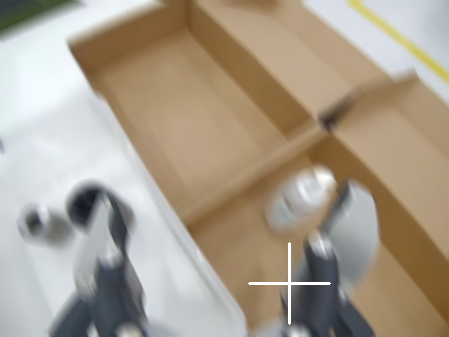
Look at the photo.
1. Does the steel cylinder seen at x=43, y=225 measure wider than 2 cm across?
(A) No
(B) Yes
(B)
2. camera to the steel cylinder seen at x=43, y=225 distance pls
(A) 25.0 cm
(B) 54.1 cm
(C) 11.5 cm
(A)
